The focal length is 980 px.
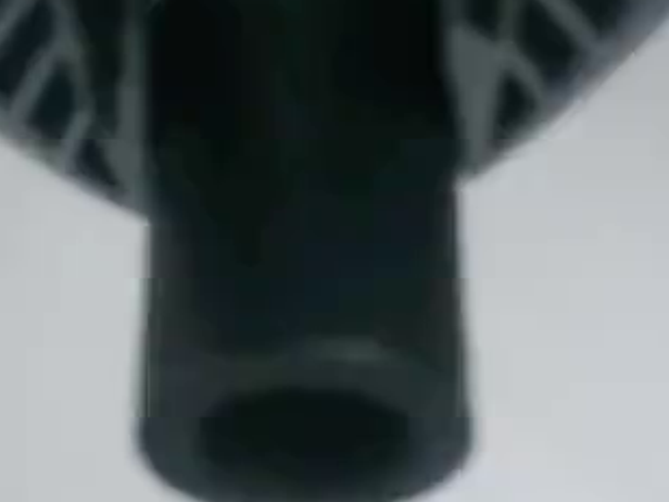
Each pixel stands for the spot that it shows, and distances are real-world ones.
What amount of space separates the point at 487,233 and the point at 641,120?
0.151 ft

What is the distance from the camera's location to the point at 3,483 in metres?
0.250

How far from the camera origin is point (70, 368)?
0.249 meters

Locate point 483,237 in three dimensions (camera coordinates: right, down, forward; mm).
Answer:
(38, -3, 264)

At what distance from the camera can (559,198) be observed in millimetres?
265

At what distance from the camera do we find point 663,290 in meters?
0.273

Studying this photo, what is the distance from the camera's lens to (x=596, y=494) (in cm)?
27.9

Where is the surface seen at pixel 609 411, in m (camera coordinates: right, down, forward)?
(0.073, 0.043, 0.276)

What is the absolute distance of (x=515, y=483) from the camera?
27.5 cm

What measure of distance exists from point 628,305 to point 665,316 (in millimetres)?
10

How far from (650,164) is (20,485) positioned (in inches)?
7.19

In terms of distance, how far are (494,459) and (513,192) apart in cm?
7.2

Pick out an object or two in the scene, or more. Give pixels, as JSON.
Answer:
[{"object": "black sleeve", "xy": [303, 327]}]

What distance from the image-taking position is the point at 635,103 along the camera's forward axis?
0.264 m

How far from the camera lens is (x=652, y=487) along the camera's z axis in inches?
11.07
